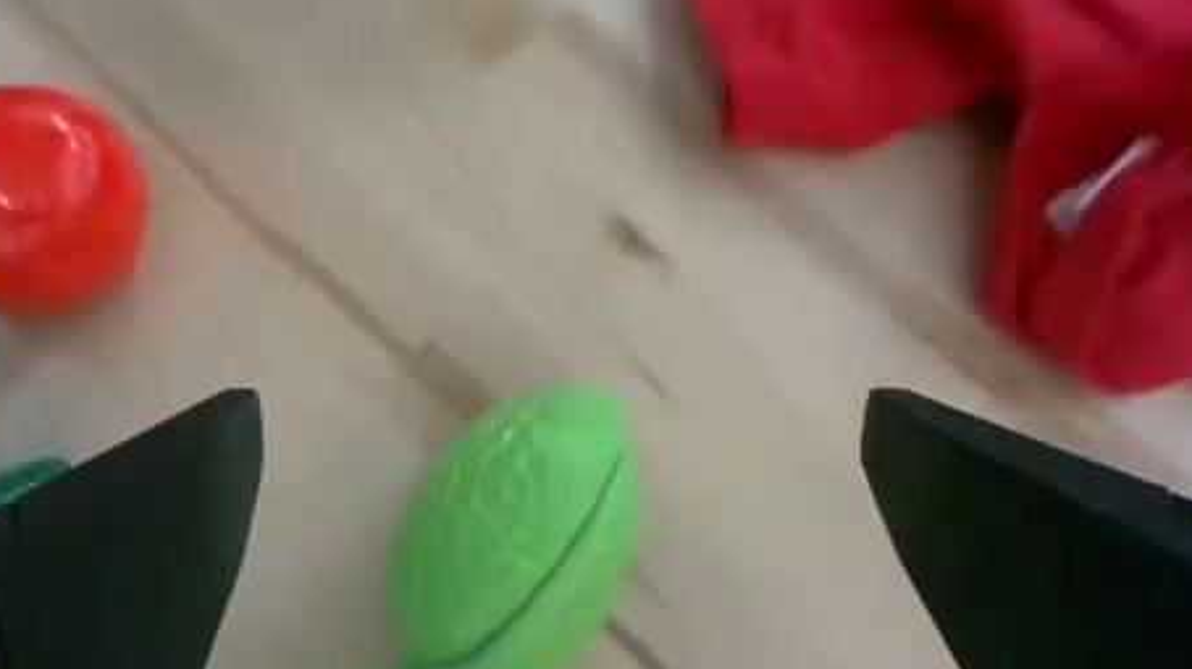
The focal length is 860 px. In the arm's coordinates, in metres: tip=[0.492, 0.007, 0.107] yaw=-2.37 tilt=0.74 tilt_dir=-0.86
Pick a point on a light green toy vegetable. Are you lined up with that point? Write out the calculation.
Light green toy vegetable: at (513, 539)
Going straight down, the gripper lands at: (541, 497)
Error right in the picture ≈ -0.005 m
Error up in the picture ≈ -0.008 m
Picture right, in the arm's axes = (cos(yaw), sin(yaw)) = (cos(-2.37), sin(-2.37)) = (-0.717, -0.697)
Picture up, in the arm's axes = (-sin(yaw), cos(yaw)) = (0.697, -0.717)
Move = error right * picture right + error up * picture up = -0.005 * (-0.717, -0.697) + (-0.008) * (0.697, -0.717) = (-0.002, 0.009) m
New position = tip + move = (0.492, 0.007) + (-0.002, 0.009) = (0.490, 0.016) m
Length of the move = sqrt((-0.002)^2 + 0.009^2) = 0.009 m
Lined up (within 0.02 m)? 0.009 < 0.02, so yes
